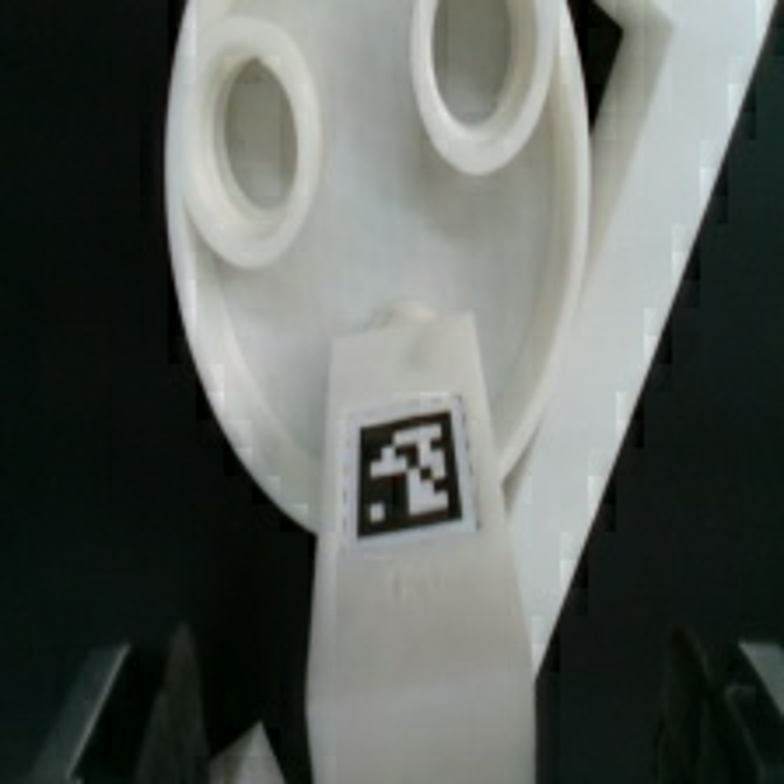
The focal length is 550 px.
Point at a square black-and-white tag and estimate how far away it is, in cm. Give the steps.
Pixel: (407, 474)
Edge pixels: (343, 474), (465, 463)
Apparent span = sqrt((465 - 343)^2 + (474 - 463)^2) = 122 px
True span: about 2.5 cm
Distance from the camera = focal length * true span / apparent span = 550 * 2.5 / 122 = 11.3 cm
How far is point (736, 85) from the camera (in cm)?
13.1
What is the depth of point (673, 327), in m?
0.171
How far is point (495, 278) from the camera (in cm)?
15.8
